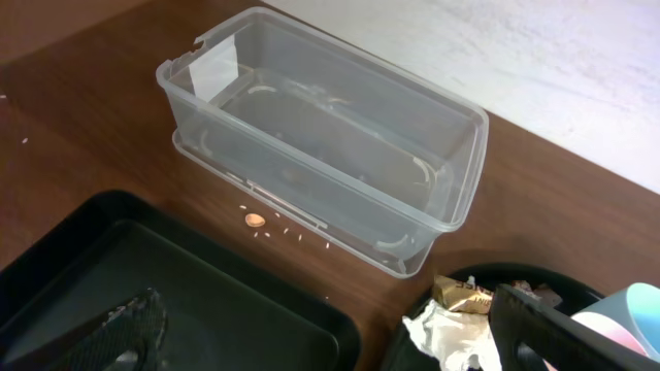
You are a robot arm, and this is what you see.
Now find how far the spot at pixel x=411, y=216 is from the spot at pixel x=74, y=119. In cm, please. 39.8
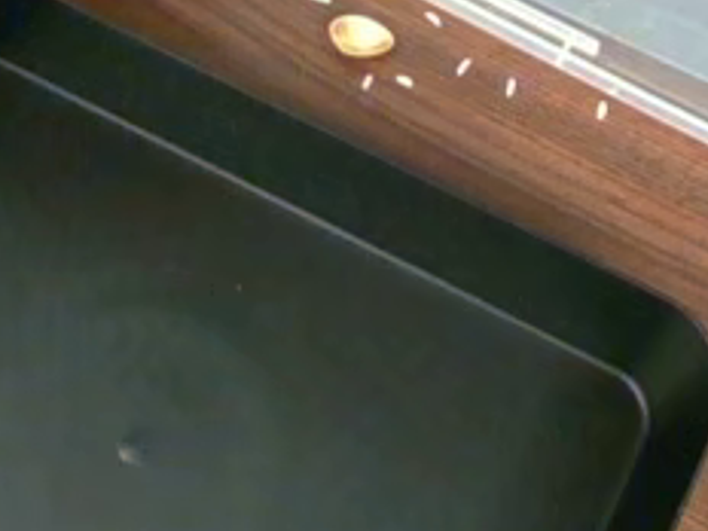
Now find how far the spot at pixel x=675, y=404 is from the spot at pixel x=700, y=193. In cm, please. 7.9
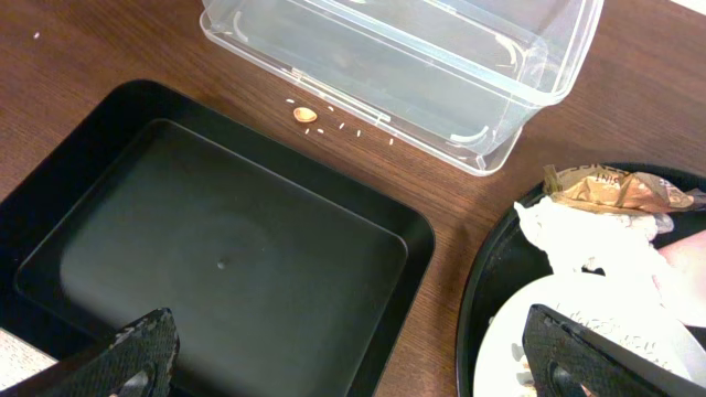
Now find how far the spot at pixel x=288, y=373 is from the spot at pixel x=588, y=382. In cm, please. 21.7
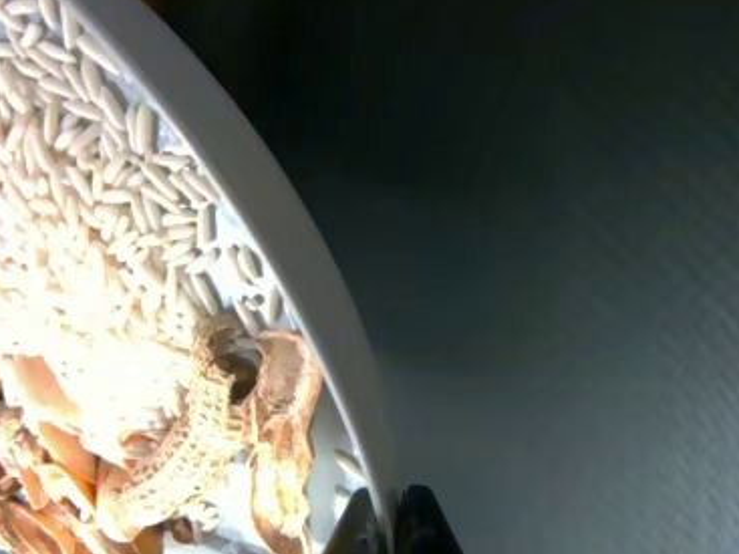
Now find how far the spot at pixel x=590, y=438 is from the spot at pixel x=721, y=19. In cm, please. 11.3
